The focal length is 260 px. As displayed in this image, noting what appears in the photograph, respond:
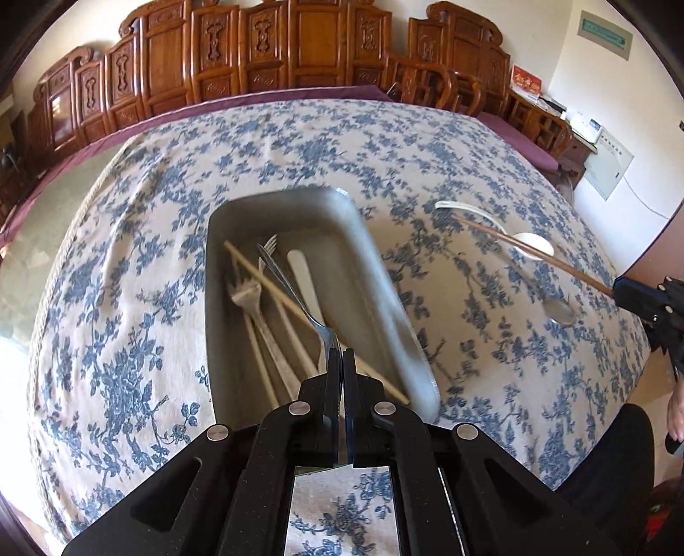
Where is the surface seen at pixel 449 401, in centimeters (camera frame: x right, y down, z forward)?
(8.6, 8.7, 18.3)

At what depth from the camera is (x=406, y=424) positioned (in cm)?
6.9

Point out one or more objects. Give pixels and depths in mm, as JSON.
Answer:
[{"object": "grey metal tray", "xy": [384, 299], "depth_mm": 185}, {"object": "metal spoon", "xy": [290, 286], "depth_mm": 208}]

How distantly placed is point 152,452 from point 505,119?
1.91 m

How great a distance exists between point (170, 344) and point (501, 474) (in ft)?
0.76

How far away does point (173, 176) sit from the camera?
30.9 centimetres

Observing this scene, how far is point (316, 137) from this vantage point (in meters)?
0.39

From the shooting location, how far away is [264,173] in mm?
312

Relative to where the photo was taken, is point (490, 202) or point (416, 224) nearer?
point (416, 224)

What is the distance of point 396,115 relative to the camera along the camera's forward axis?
1.633 ft

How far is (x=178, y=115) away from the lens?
2.462 ft

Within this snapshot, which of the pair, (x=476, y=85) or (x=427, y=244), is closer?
(x=427, y=244)

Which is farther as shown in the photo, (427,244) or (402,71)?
(402,71)

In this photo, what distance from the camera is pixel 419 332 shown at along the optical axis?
214 mm

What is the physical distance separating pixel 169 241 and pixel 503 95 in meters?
1.81

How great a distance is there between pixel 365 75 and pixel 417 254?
3.929 ft

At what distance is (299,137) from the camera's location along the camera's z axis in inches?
15.18

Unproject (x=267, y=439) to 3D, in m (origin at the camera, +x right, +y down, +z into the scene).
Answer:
(-0.021, 0.041, 0.063)
